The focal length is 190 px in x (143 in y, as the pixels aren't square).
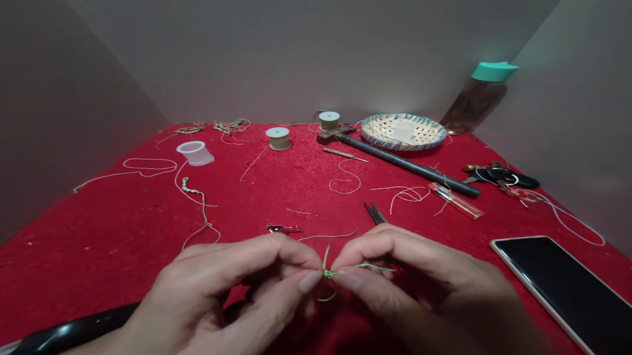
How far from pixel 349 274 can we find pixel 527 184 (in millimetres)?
407

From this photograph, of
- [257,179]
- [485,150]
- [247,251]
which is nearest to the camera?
[247,251]

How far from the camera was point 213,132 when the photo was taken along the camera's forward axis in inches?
18.93

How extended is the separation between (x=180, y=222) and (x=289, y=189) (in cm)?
17.0

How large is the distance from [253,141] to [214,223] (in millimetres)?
261

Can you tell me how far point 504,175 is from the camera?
32.8 centimetres

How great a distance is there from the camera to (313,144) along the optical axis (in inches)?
16.78

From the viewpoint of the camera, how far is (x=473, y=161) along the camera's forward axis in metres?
0.373

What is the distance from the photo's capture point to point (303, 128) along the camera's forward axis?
0.483 meters

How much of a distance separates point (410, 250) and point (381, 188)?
0.742 ft

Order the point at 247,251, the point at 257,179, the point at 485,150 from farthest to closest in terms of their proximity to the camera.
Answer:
1. the point at 485,150
2. the point at 257,179
3. the point at 247,251

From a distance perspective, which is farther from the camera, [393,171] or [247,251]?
[393,171]

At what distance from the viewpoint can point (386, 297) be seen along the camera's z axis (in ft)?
0.306

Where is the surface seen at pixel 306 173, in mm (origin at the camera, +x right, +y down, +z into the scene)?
(-18, -11, 352)

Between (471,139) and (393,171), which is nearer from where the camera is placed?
(393,171)

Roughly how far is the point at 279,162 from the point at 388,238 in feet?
1.005

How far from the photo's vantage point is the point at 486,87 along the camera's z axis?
0.378 metres

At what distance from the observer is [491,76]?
0.334 meters

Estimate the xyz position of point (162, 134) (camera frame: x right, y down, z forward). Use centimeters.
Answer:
(-39.0, -14.8, 48.2)

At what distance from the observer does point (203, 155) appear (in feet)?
1.246

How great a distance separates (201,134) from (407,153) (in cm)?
49.3

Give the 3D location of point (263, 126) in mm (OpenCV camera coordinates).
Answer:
(-138, -181, 496)
